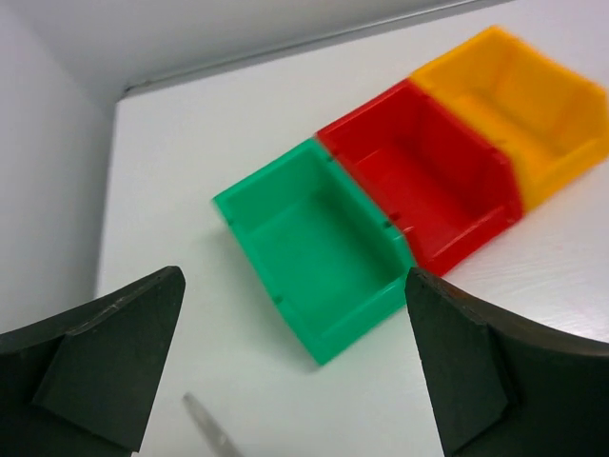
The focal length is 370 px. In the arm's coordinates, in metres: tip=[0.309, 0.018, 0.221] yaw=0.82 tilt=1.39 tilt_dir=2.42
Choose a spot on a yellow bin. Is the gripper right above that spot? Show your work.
Yellow bin: at (542, 113)
Going straight down, the gripper lands at: (339, 367)
Gap right in the image ≈ 0.238 m
Gap up in the image ≈ 0.254 m
Image right, in the arm's axes = (cos(yaw), sin(yaw)) = (cos(0.82), sin(0.82)) = (0.682, 0.731)
Image up, in the arm's axes = (-sin(yaw), cos(yaw)) = (-0.731, 0.682)
Move = gap right * image right + gap up * image up = 0.238 * (0.682, 0.731) + 0.254 * (-0.731, 0.682) = (-0.023, 0.347) m
New position = tip + move = (0.309, 0.018) + (-0.023, 0.347) = (0.286, 0.365) m
Distance to move = sqrt((-0.023)^2 + 0.347^2) = 0.348 m
Lined up (within 0.02 m)? 0.348 >= 0.02, so no
